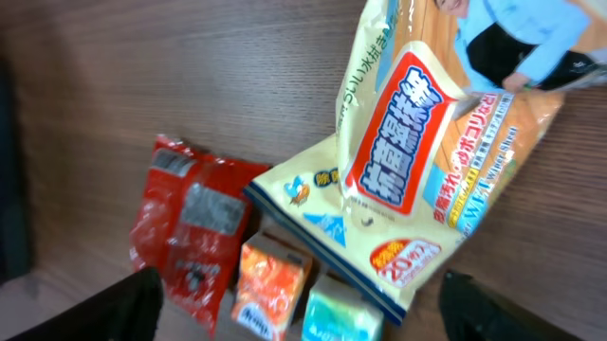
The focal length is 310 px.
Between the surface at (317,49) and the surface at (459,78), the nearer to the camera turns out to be the surface at (459,78).
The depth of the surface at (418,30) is 15.0 cm.
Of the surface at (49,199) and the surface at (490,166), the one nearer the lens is the surface at (490,166).
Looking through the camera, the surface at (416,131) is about 16.8 cm away.
